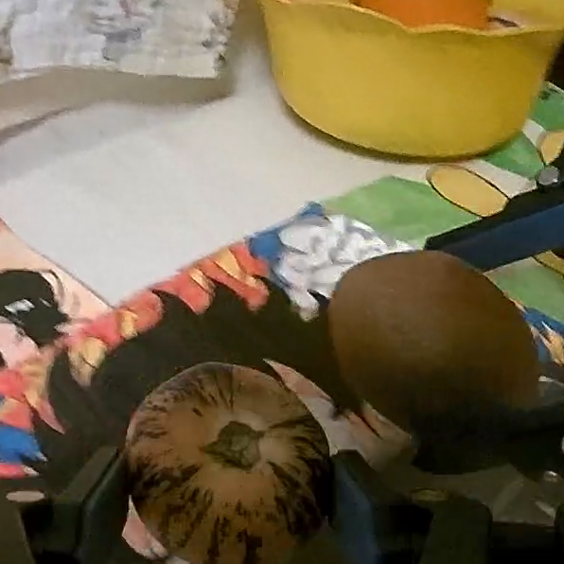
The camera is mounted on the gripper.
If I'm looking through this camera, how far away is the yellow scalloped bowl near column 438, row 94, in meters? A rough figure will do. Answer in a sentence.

The camera sees the yellow scalloped bowl near column 438, row 94 at a depth of 0.35 m.

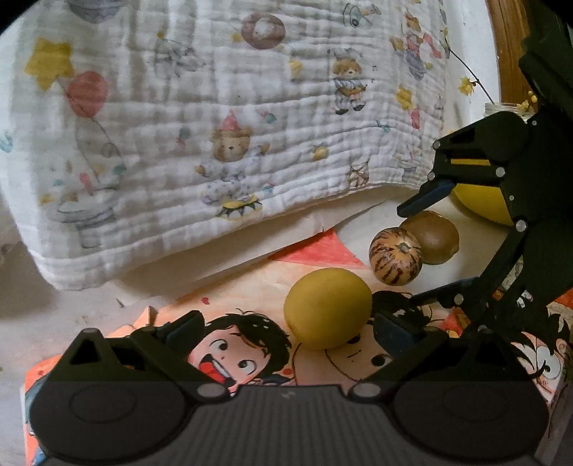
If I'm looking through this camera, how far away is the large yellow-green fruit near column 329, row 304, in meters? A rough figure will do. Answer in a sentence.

The camera sees the large yellow-green fruit near column 329, row 304 at a depth of 0.16 m.

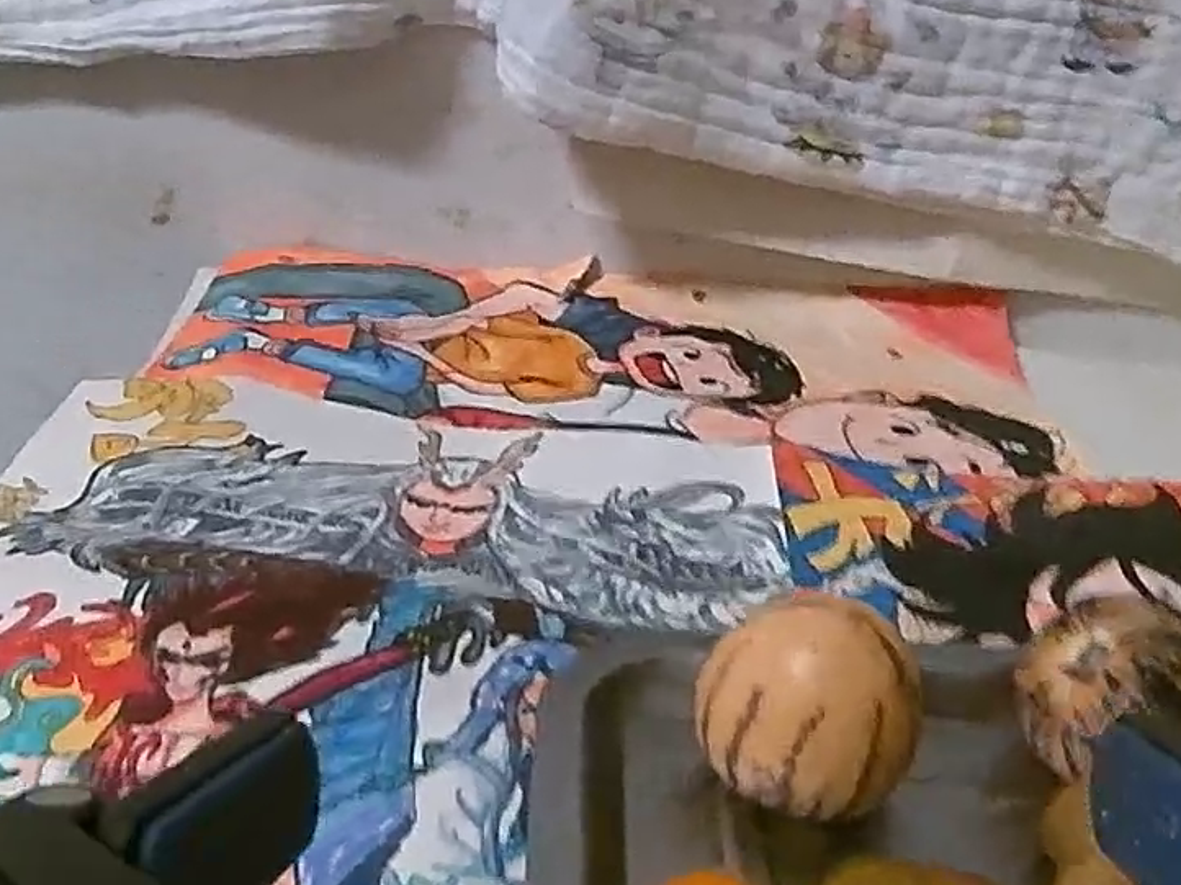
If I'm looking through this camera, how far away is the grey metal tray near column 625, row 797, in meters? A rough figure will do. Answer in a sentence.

The camera sees the grey metal tray near column 625, row 797 at a depth of 0.28 m.

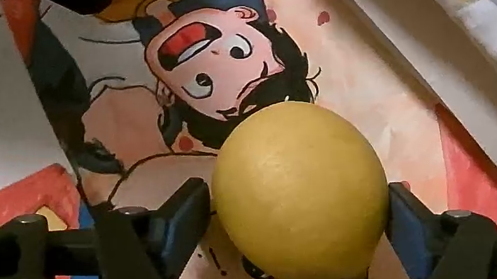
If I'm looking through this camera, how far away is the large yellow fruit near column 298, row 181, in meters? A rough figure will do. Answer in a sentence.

The camera sees the large yellow fruit near column 298, row 181 at a depth of 0.12 m.

